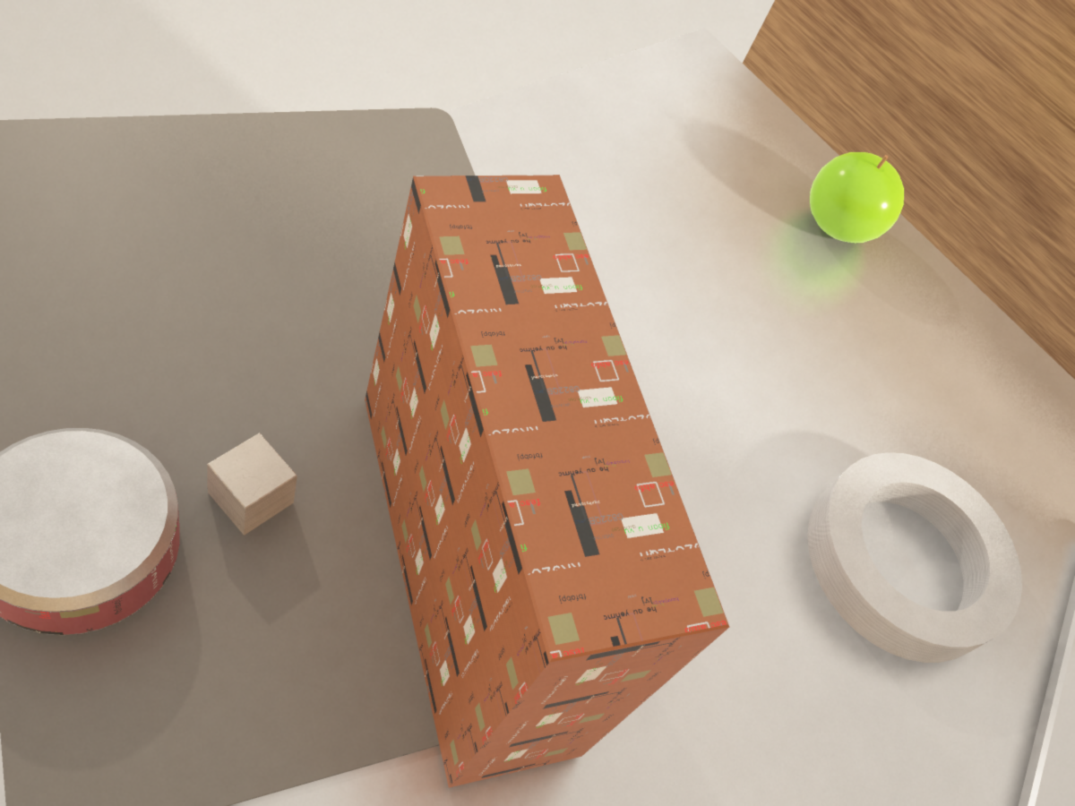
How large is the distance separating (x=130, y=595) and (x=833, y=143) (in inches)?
27.52

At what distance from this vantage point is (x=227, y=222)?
0.563m

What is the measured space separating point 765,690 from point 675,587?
203 millimetres

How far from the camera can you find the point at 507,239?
38.5cm

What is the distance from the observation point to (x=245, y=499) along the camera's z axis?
1.460 feet

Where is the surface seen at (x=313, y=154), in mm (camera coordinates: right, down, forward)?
(-136, -151, 608)

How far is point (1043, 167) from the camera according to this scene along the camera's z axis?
29.27 inches

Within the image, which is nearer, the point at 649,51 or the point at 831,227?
the point at 831,227

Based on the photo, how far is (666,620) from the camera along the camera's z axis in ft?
1.029

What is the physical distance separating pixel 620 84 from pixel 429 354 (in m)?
0.410

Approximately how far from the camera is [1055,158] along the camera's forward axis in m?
0.734

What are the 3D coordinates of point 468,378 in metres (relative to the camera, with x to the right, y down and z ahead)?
(-0.024, -0.009, 0.347)

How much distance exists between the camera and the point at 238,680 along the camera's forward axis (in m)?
0.430

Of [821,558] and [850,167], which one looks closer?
[821,558]

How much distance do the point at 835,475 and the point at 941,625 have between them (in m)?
0.105

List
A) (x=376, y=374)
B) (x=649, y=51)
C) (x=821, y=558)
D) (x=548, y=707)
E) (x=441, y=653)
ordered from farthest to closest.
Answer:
(x=649, y=51) → (x=821, y=558) → (x=376, y=374) → (x=441, y=653) → (x=548, y=707)

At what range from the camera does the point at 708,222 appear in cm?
67.1
